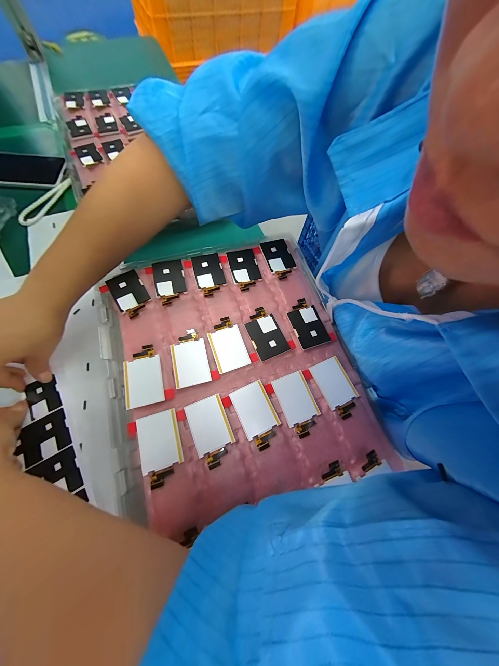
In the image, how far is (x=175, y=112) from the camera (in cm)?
17.8

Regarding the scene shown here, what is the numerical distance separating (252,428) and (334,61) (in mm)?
279

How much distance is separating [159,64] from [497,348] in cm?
108.2

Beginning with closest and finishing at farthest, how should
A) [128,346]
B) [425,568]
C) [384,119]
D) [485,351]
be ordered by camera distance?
[425,568]
[485,351]
[384,119]
[128,346]

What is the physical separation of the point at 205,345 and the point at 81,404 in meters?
0.181

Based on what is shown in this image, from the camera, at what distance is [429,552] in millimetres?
67

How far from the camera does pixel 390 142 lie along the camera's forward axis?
5.63 inches

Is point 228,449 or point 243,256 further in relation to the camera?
point 243,256

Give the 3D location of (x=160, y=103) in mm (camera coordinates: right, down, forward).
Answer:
(-75, -193, 179)

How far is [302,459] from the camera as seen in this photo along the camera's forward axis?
19.7 cm

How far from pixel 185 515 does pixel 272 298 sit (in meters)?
0.222

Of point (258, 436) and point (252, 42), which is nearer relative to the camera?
point (258, 436)

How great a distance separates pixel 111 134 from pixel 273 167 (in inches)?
14.73

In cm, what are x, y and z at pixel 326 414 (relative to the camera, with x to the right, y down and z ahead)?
(7.8, 8.2, 21.4)

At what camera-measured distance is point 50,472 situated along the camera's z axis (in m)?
0.236

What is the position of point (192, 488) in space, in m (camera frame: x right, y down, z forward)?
(-0.048, 0.133, 0.181)

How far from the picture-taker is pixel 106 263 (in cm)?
23.0

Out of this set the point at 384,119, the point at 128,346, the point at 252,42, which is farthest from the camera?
the point at 252,42

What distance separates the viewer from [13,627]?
0.100 meters

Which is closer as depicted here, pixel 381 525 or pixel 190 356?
pixel 381 525

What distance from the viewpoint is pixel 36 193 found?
376mm

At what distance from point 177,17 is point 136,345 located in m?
1.334

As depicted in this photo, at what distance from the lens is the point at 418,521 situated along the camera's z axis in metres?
0.072
